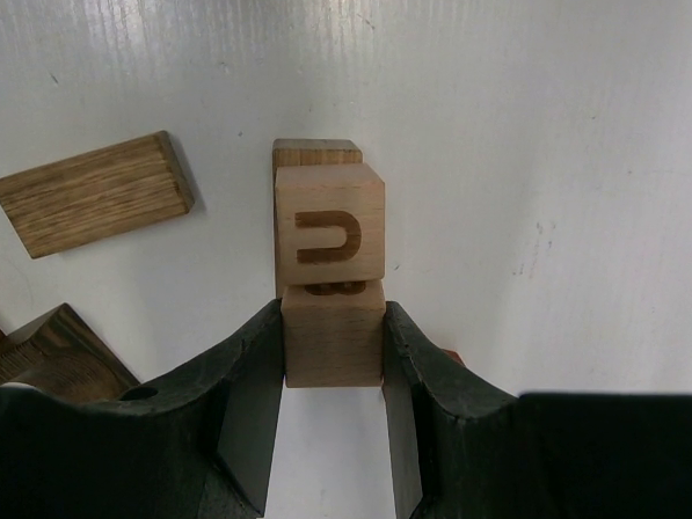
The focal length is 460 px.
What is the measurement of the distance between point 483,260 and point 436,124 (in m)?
0.064

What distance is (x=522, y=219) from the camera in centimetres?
19.8

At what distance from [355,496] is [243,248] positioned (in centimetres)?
15.3

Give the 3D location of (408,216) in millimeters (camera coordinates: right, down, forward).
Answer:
(26, -18, 191)

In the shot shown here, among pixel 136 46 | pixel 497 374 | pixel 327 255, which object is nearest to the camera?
pixel 327 255

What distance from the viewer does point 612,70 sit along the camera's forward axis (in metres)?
0.178

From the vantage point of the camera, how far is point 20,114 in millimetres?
159

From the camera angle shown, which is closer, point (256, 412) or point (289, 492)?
point (256, 412)

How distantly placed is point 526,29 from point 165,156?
0.462 feet

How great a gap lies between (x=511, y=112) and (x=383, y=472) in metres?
0.189

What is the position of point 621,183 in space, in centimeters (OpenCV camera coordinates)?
(12.1, -3.3, 19.7)

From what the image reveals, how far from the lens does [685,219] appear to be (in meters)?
0.208

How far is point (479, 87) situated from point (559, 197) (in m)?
0.061

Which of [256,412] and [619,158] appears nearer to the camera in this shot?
[256,412]

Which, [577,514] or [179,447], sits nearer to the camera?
[577,514]

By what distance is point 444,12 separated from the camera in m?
0.163

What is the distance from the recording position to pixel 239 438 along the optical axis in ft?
0.288

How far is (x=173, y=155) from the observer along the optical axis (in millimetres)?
166

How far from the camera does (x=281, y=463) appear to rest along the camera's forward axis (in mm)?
233

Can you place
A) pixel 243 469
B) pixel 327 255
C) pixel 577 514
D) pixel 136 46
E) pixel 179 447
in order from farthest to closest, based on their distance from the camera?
1. pixel 136 46
2. pixel 327 255
3. pixel 243 469
4. pixel 179 447
5. pixel 577 514

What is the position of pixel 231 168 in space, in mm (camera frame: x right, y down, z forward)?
(-44, -35, 175)

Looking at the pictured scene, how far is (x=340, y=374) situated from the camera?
0.136m

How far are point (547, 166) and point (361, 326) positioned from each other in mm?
116
